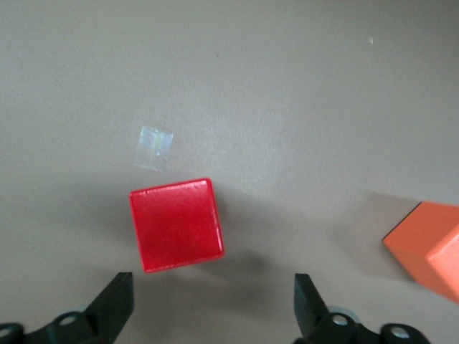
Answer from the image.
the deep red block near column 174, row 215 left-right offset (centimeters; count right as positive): -2.2
